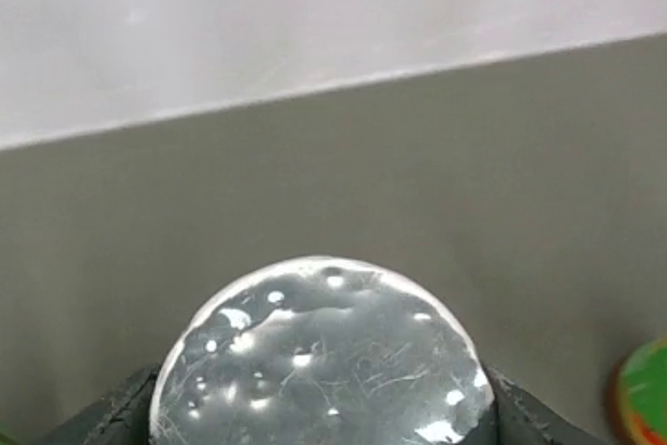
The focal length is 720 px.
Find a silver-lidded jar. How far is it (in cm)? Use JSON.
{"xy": [325, 412], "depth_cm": 11.1}
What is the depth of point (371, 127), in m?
0.334
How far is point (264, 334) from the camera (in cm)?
11.5
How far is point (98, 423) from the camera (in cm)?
10.9
